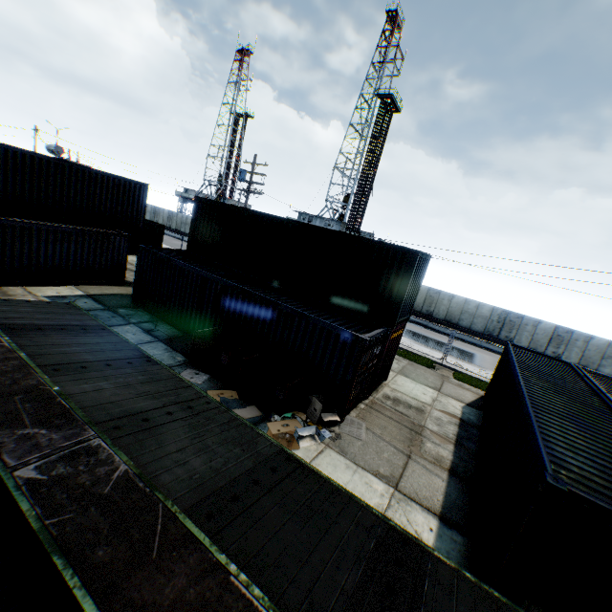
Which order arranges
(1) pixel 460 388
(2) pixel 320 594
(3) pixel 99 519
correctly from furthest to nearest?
(1) pixel 460 388 → (2) pixel 320 594 → (3) pixel 99 519

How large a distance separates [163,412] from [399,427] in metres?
9.54

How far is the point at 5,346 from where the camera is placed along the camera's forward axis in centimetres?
292

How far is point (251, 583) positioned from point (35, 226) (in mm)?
17846

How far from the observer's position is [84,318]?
15.2 feet

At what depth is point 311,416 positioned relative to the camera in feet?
31.4

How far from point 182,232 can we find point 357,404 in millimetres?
48145

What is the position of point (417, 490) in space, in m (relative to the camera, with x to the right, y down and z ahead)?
(2.91, 4.81, 7.99)

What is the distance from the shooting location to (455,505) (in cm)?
781

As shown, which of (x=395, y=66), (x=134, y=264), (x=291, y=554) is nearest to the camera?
(x=291, y=554)

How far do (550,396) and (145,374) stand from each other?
417 inches

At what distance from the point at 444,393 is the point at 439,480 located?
6.72 meters

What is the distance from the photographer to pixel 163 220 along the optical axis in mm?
53125

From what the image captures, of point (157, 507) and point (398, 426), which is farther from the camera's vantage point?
point (398, 426)

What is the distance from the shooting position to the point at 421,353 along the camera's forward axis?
20.1 m

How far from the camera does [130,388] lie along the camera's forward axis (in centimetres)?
320

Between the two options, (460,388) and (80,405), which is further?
(460,388)

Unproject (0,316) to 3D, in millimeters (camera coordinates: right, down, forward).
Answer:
(-3789, 136, 3795)

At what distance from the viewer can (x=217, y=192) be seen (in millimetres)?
64500

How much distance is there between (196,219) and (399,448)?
14.7 meters

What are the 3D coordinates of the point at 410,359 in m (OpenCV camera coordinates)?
(6.29, 3.19, 18.39)

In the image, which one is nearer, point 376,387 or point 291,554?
point 291,554

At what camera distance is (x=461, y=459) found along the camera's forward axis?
979 centimetres
